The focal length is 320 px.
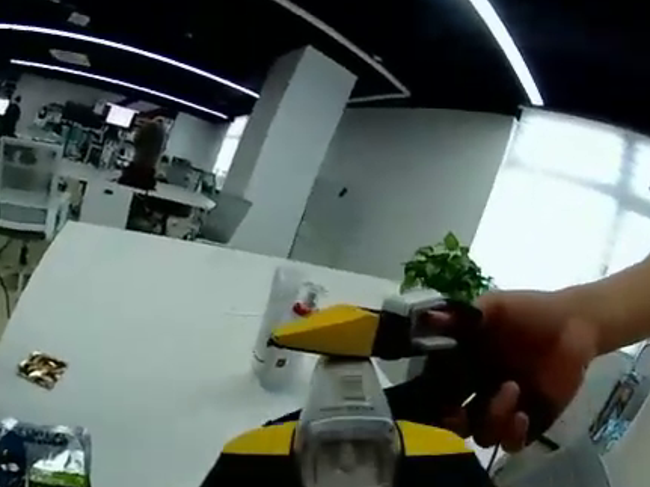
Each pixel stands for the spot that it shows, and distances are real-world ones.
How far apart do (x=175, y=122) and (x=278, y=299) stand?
5.366 meters

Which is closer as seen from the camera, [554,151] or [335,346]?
[335,346]

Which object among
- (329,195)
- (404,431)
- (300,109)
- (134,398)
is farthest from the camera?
(329,195)

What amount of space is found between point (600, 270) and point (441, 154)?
188.9 centimetres

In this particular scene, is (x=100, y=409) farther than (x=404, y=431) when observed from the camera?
Yes

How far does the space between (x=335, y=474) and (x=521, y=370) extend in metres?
0.163

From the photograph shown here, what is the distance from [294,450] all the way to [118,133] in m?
5.253

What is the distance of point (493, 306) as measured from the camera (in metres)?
0.195

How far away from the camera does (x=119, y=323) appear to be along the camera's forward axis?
458mm

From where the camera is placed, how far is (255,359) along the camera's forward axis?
46.8 centimetres

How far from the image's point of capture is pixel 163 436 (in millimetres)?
276

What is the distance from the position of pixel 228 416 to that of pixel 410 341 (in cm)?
31.7

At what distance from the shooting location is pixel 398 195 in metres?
3.235

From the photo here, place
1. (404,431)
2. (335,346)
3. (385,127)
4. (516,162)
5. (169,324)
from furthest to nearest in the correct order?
(385,127), (516,162), (169,324), (335,346), (404,431)

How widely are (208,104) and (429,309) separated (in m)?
6.020

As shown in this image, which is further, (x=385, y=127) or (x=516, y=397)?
(x=385, y=127)

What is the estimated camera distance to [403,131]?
339.2 centimetres

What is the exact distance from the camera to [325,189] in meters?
4.019

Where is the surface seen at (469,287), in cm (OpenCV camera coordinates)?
(56.9, 16.3, 115.4)

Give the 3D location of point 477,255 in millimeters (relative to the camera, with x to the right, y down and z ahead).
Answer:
(1321, 81, 2550)

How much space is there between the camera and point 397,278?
302.8 centimetres

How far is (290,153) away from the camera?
3.065m

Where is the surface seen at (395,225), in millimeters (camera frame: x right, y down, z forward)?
(715, -191, 3178)
